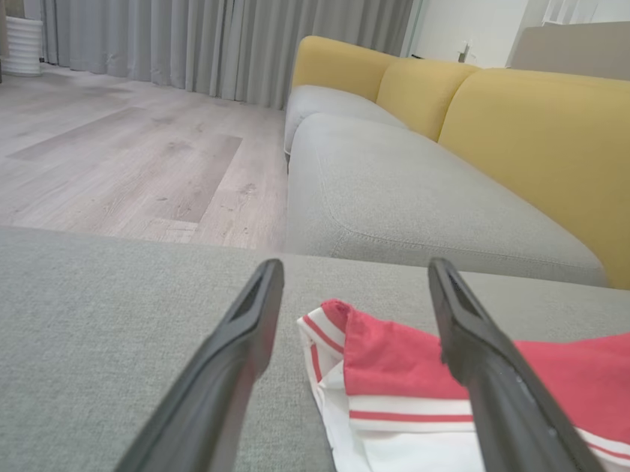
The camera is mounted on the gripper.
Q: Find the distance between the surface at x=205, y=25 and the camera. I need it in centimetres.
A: Roughly 315.3 centimetres.
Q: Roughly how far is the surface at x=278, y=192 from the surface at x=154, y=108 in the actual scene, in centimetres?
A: It's about 144.1 centimetres.
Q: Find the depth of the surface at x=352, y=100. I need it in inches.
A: Maybe 81.9 inches.
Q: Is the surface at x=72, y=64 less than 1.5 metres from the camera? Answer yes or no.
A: no
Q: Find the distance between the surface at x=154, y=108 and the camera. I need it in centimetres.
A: That's 247.9 centimetres.
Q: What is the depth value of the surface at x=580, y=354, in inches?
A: It's 8.7 inches away.
